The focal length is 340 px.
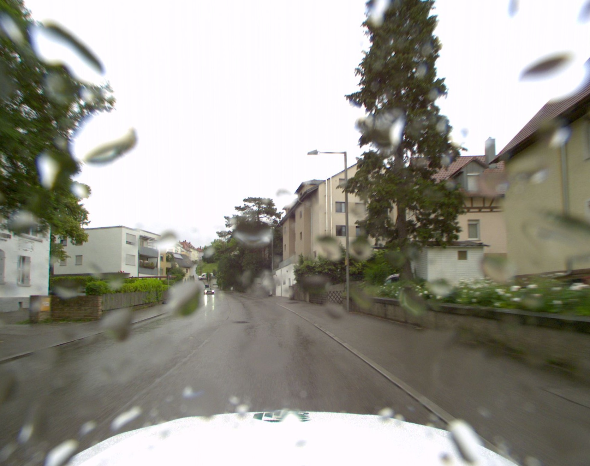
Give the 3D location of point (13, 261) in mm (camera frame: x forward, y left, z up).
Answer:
(20702, 17853, -1757)

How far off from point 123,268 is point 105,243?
429 cm

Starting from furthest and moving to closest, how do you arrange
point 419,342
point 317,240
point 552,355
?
point 317,240
point 419,342
point 552,355

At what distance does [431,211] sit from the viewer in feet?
51.2

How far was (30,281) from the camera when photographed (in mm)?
23301

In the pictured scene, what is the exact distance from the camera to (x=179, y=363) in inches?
260

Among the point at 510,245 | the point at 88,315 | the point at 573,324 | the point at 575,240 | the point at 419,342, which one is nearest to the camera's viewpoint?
the point at 573,324

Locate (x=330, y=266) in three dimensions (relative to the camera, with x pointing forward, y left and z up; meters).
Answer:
(26.21, -2.68, -2.59)

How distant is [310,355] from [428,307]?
170 inches

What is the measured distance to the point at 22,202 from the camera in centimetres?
1210

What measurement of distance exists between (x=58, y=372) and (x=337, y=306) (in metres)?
16.5

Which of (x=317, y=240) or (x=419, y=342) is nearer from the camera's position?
(x=419, y=342)

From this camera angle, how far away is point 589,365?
4953mm

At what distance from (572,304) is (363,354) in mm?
3588

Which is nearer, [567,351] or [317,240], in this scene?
[567,351]

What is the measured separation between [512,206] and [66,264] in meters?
50.9

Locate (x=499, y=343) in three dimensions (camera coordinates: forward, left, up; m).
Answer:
(6.88, -4.10, -2.21)

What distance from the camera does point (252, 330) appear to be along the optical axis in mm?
11136

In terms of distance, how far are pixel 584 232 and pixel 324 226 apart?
95.8 feet

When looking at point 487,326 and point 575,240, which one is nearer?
point 487,326

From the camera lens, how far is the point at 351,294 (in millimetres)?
17033

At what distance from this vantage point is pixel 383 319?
41.3ft

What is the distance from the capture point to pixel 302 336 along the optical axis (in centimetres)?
982
